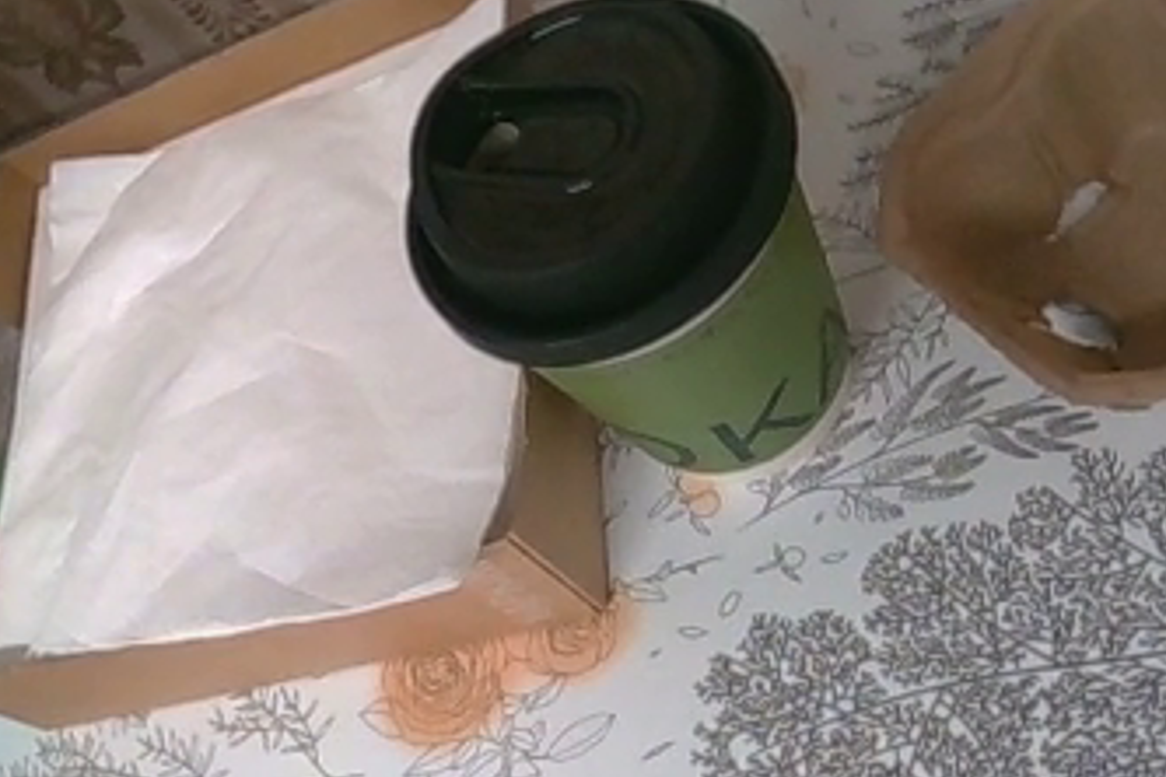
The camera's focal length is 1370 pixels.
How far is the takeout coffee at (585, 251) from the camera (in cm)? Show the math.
Actual span ≈ 8.4 cm
Edges: (422, 290), (808, 200)
Span in the image = √((808 − 422)² + (290 − 200)²) = 396 px
Depth = focal length × actual span / span in the image = 1370 × 8.4 / 396 = 29.1 cm
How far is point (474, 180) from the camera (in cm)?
29.1
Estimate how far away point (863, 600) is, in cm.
34.2
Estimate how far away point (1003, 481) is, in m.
0.337
